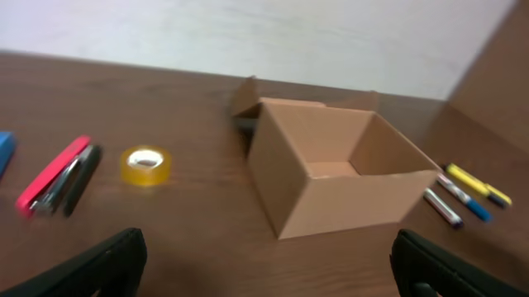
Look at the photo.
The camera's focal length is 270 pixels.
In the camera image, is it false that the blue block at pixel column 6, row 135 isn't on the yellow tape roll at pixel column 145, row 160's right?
No.

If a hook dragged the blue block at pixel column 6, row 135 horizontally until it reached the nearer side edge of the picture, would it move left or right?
Left.

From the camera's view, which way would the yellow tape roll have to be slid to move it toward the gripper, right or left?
Right.

